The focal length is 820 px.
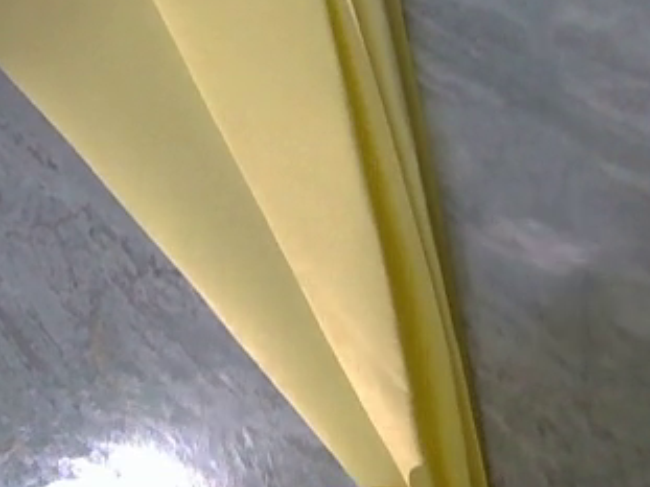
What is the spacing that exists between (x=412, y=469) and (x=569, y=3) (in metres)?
0.053

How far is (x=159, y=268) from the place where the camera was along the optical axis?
121mm

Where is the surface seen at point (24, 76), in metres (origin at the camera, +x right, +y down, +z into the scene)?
(-0.048, -0.027, 0.132)

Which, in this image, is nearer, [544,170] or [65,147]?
[544,170]

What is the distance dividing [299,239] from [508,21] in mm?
36

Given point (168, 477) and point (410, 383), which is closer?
point (410, 383)

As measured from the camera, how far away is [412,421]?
8.9 centimetres

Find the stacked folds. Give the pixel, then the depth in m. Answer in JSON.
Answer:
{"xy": [297, 122], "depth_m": 0.089}

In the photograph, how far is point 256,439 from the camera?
0.118 meters

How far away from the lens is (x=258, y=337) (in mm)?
108

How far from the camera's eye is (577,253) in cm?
7.3

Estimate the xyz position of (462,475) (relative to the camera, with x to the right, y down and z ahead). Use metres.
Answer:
(0.015, 0.025, 0.089)

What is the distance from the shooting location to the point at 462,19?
0.073 metres

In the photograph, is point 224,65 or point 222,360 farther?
point 222,360

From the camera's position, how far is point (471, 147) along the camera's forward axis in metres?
0.077

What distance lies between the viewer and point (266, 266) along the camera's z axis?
0.102 m

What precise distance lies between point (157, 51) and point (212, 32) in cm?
1.2

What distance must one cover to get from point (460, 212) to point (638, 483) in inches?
1.21
